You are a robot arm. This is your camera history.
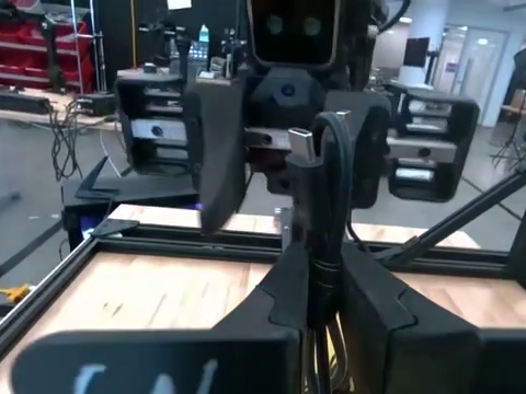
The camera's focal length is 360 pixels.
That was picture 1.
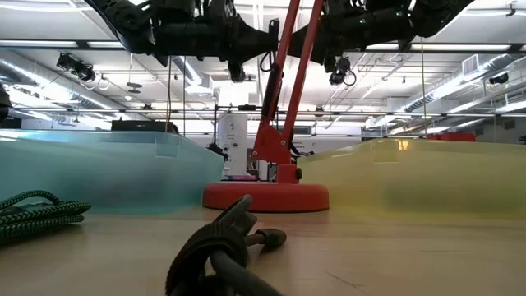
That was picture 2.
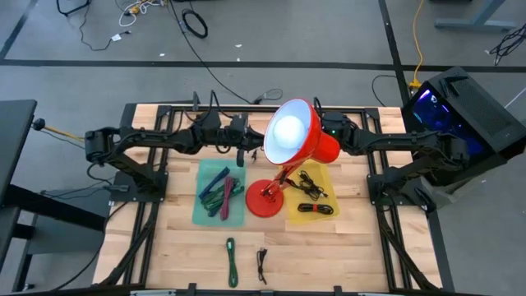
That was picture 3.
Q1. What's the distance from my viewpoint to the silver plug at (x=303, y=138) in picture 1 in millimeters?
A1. 100

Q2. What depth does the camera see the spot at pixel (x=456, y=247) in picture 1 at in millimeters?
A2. 655

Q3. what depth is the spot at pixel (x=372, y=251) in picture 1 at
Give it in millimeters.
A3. 624

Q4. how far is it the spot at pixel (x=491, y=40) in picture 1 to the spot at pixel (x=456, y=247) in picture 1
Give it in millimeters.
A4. 4698

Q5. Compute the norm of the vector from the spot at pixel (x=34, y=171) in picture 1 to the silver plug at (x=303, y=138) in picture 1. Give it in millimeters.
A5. 3694

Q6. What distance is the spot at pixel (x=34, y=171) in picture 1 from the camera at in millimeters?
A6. 3213

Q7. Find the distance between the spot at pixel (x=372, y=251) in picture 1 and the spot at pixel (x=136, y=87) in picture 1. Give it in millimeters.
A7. 533

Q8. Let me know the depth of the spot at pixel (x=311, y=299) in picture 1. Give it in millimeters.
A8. 91

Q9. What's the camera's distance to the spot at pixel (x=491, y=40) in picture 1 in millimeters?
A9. 4126

